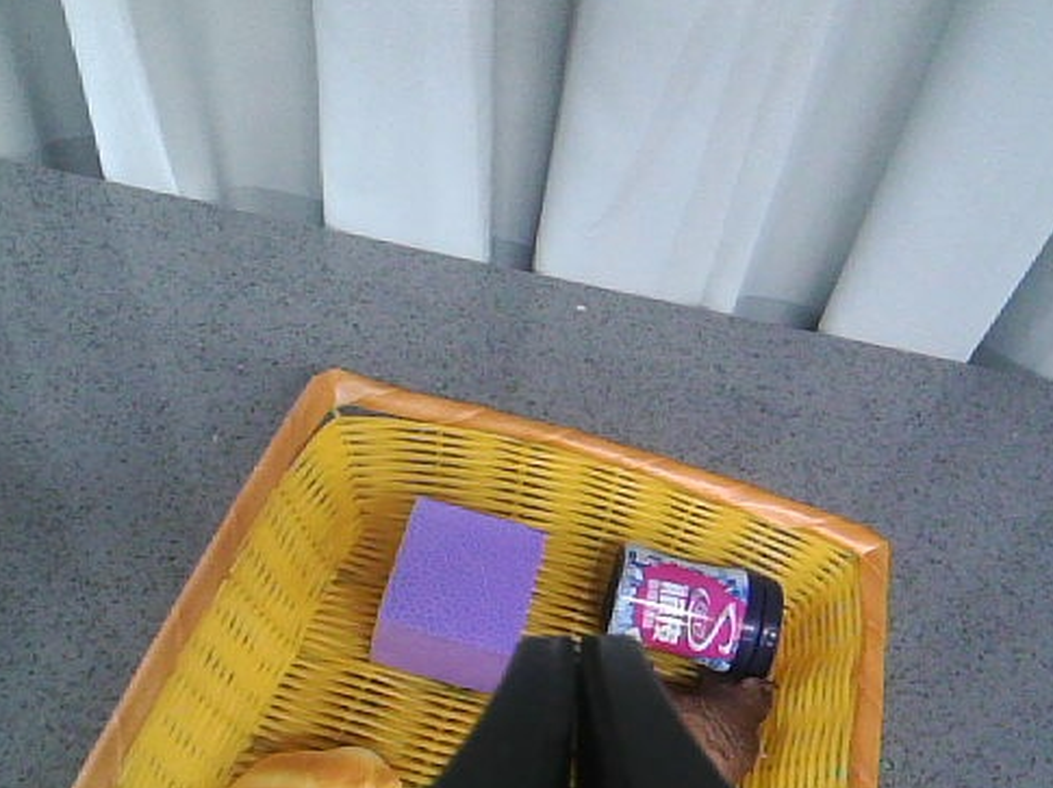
How wide does the jar near (711, 615) measure in mm? A rough figure will do. Answer in JSON. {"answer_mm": 44}
How much jaw opening does the purple block near (457, 604) require in mm? A rough figure will do. Answer in JSON. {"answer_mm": 59}
How long is the jar near (711, 615) in reality in mm? A rough figure will do. Answer in JSON. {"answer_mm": 80}
